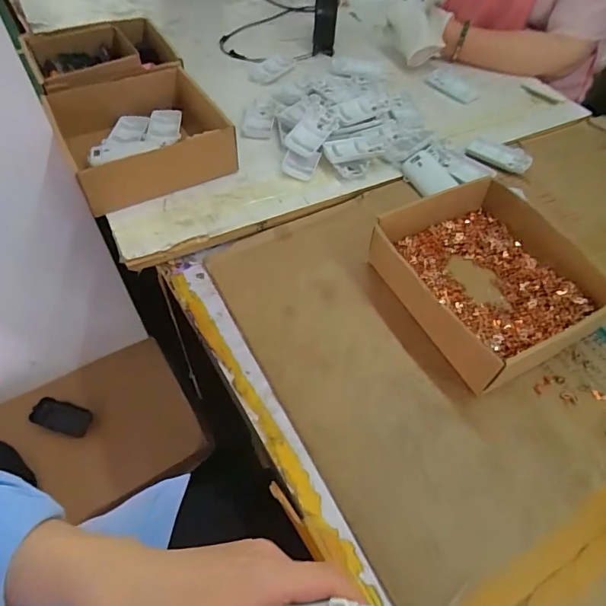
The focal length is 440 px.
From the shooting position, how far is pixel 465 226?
55.9cm

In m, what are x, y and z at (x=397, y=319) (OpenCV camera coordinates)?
(0.107, 0.019, 0.505)

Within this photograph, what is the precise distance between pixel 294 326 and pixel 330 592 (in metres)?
0.284

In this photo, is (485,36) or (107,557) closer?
(107,557)

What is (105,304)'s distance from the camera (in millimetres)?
781

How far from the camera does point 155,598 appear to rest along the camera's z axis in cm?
24.2

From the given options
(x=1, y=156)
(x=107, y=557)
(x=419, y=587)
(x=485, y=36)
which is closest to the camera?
(x=107, y=557)

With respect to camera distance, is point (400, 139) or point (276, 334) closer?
point (276, 334)

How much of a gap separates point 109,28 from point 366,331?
2.083 feet

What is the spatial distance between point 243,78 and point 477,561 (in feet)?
2.507

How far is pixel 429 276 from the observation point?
0.509 meters

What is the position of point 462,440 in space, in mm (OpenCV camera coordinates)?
(152, 131, 423)

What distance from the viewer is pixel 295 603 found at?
0.819ft

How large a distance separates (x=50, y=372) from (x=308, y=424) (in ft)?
1.986

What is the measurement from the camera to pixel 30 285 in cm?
68.9

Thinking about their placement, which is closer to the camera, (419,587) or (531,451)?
(419,587)

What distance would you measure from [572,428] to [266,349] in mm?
311

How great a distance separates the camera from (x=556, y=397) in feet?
1.459

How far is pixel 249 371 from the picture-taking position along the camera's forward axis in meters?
0.469

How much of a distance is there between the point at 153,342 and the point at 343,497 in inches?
24.31

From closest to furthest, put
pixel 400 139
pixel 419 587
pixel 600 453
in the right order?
pixel 419 587
pixel 600 453
pixel 400 139

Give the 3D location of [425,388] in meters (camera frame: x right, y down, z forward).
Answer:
(0.125, 0.088, 0.454)

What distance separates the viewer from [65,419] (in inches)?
31.73
